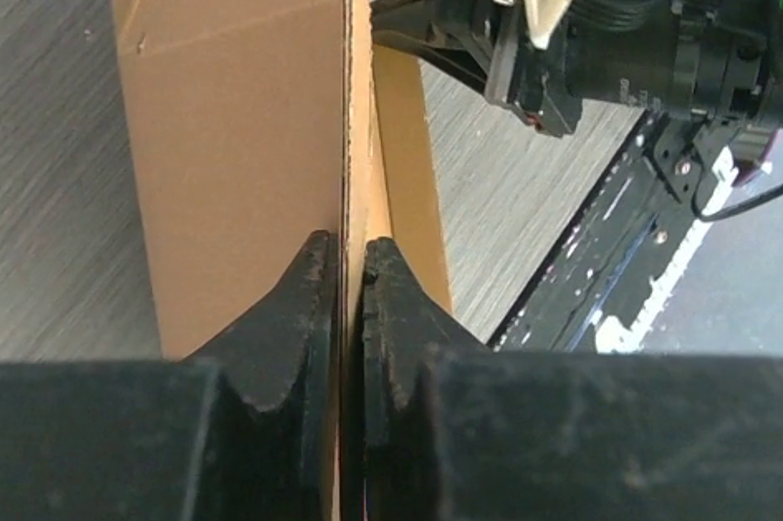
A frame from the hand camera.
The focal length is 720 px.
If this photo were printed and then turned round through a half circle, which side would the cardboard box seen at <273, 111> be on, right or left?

Right

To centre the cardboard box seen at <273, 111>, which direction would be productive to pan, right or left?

Left

